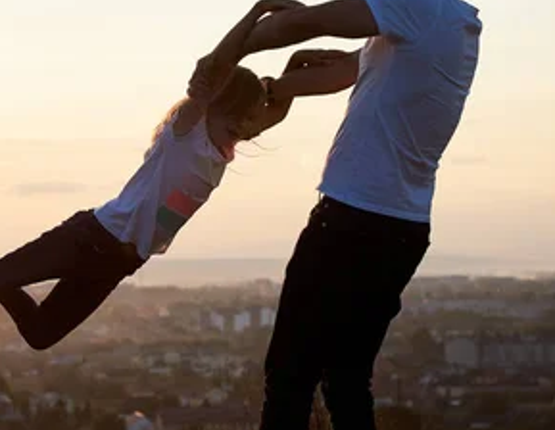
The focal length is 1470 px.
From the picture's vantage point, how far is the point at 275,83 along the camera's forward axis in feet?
18.0

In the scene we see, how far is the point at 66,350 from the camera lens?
30480mm

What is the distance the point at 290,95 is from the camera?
5.47m

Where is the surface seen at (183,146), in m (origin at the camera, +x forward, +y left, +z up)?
(5.64, 0.36, 0.26)

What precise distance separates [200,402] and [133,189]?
33.5ft

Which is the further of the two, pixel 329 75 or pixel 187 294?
pixel 187 294

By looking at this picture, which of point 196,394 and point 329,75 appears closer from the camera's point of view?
point 329,75

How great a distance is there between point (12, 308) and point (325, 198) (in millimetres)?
1932

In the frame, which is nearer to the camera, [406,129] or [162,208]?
[406,129]

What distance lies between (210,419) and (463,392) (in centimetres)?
570

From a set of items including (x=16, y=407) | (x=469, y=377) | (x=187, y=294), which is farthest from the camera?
(x=187, y=294)

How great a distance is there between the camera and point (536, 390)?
1669cm

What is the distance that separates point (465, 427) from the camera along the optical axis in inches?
520

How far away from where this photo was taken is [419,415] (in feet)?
37.5

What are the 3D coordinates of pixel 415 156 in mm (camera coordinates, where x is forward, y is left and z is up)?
(4799, -446, 190)

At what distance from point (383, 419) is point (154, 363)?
13.7m

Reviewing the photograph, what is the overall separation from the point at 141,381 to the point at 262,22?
16.4 m

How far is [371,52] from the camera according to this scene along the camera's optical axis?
487cm

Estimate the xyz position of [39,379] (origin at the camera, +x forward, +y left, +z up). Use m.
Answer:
(20.36, 3.33, -2.30)

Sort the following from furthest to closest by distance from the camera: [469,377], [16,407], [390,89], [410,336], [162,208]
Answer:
[410,336]
[469,377]
[16,407]
[162,208]
[390,89]

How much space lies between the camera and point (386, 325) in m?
5.03

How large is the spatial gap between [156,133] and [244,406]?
6406 mm

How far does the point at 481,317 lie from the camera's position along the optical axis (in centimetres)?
3734
